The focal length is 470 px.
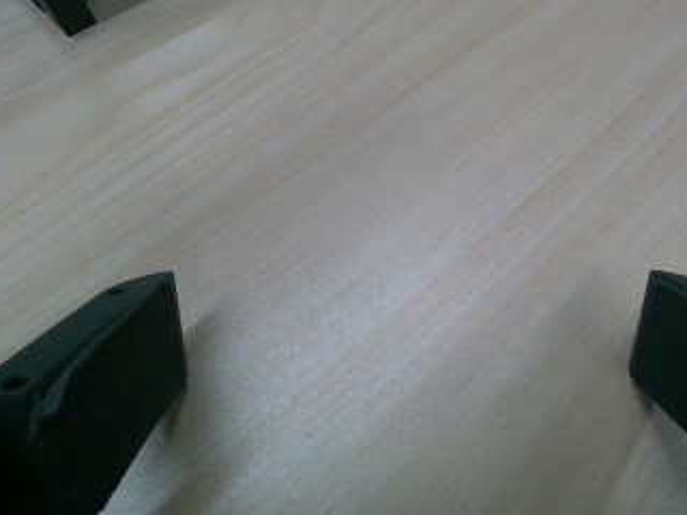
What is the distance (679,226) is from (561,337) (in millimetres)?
46

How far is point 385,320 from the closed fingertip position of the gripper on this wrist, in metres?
0.011

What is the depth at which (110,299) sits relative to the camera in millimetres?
73

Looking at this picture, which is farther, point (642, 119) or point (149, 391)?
point (642, 119)

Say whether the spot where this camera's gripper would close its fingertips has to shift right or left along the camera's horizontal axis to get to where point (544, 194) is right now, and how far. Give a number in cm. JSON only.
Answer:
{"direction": "right", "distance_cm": 3.9}

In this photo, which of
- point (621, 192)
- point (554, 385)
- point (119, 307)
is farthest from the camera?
point (621, 192)

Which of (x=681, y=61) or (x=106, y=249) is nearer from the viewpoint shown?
(x=106, y=249)

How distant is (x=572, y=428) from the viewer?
94 mm

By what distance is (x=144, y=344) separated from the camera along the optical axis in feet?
0.243

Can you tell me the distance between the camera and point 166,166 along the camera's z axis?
0.420 feet

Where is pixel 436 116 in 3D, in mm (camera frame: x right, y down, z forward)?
(27, -40, 133)

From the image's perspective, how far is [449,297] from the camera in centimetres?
10.8

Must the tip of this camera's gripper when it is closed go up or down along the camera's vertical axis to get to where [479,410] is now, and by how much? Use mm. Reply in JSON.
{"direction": "down", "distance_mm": 25}

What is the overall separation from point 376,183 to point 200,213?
4.6 centimetres

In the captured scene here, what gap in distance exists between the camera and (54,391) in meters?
0.056

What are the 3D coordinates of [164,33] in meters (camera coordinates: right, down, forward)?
(-0.057, -0.072, 0.151)

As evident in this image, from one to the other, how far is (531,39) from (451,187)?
6.5cm

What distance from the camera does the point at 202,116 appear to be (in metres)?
0.135

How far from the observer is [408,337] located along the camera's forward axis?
10.4cm

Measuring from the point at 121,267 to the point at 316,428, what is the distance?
0.061m

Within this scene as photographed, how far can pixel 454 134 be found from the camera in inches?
5.11

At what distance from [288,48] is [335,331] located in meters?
0.094

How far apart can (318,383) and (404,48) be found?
0.106m

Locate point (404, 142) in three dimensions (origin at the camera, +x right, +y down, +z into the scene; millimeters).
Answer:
(17, -32, 129)

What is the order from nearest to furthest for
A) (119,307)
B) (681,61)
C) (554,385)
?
(119,307) → (554,385) → (681,61)

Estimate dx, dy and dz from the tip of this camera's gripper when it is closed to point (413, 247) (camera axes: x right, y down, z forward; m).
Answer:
(0.003, -0.010, 0.001)

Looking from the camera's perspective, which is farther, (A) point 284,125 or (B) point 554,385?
(A) point 284,125
